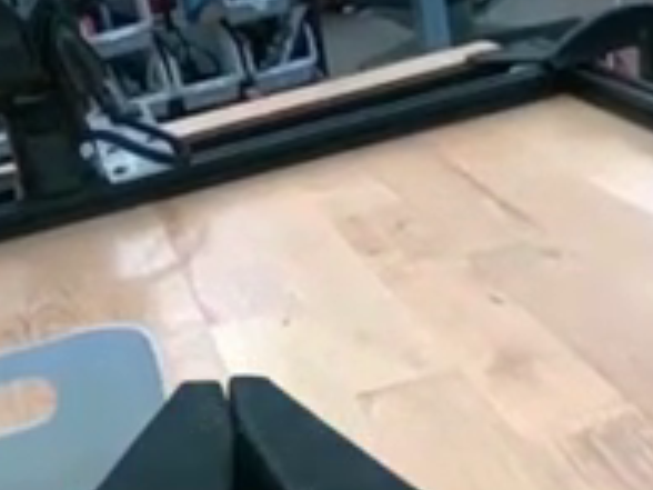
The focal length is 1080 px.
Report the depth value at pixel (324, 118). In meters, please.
0.783 meters.

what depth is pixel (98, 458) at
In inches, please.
16.5 inches.

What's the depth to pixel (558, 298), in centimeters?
52.8 centimeters.

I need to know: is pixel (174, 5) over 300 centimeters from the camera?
No.

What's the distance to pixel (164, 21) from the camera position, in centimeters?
216.5 centimeters.

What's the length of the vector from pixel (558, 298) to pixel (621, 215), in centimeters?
9.6 centimeters.

